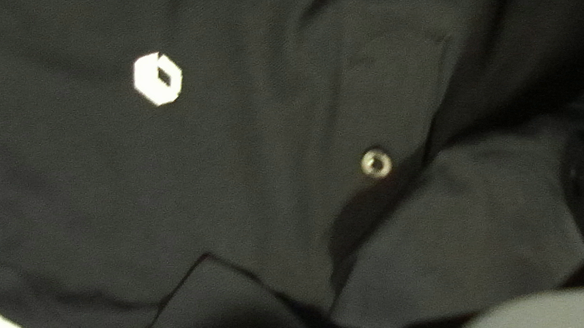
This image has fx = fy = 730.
* **estimated depth of the point at x=421, y=27:** 246 mm
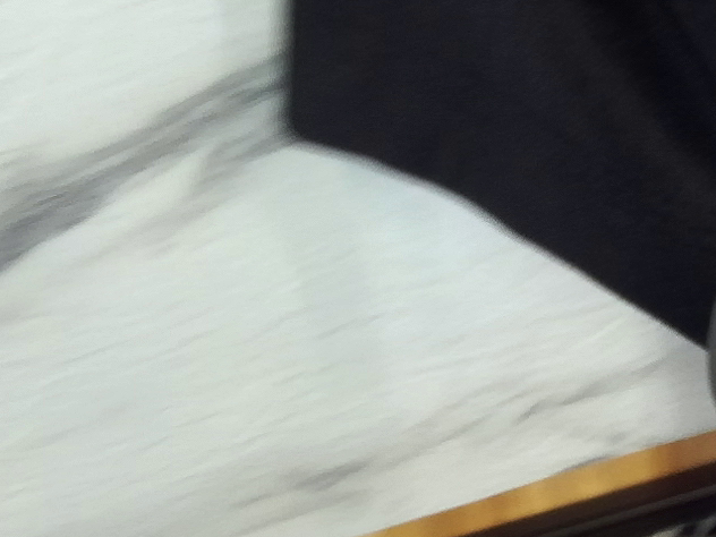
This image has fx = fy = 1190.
* **estimated depth of the point at x=534, y=180:** 278 mm
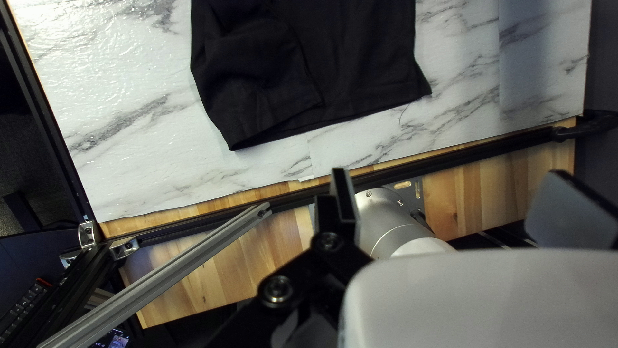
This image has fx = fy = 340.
* **estimated depth of the point at x=24, y=129:** 1208 mm
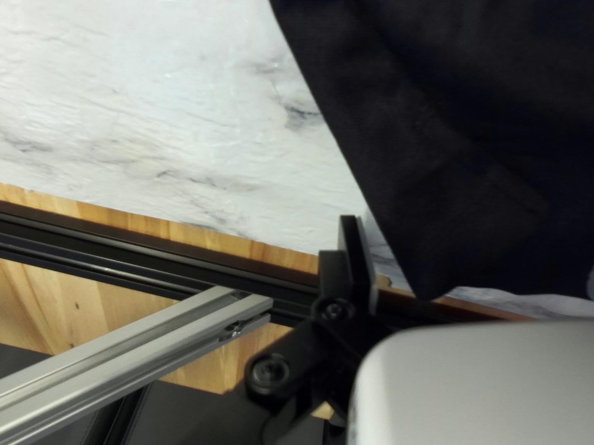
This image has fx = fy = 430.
* **estimated depth of the point at x=97, y=189:** 189 mm
